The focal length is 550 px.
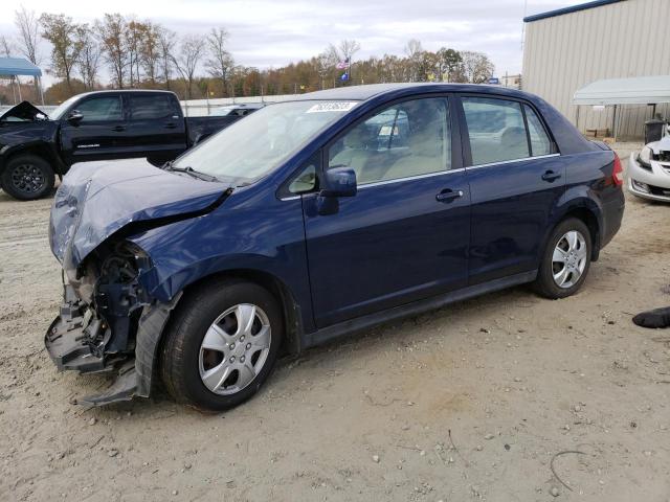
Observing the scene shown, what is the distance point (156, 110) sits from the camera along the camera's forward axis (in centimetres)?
1057

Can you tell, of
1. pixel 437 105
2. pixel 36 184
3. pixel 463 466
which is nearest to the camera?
pixel 463 466

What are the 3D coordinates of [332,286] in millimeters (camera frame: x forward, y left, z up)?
(3223, 15, -207)

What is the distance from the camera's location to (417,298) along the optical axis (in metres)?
3.63

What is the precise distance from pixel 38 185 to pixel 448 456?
9461 millimetres

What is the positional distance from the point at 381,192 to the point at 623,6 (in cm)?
2231

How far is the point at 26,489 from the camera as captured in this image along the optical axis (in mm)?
2457

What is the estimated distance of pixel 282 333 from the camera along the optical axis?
10.6ft

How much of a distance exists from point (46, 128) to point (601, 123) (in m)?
20.0

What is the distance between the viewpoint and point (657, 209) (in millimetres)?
8125

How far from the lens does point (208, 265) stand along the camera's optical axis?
2768mm

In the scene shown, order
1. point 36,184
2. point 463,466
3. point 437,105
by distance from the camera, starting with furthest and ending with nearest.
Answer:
1. point 36,184
2. point 437,105
3. point 463,466

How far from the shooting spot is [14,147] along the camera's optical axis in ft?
30.6

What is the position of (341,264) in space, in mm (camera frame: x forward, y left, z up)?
(3225, -40, -77)

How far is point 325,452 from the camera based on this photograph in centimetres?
270

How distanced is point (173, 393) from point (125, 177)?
1394 millimetres

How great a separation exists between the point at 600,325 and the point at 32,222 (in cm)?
738

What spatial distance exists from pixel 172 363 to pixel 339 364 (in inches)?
45.6

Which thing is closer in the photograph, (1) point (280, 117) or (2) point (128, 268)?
(2) point (128, 268)

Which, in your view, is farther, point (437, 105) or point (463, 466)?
point (437, 105)

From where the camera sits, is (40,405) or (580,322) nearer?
(40,405)

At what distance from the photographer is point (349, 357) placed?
3641 mm

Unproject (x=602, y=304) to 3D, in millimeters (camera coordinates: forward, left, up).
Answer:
(4449, -2180, -439)
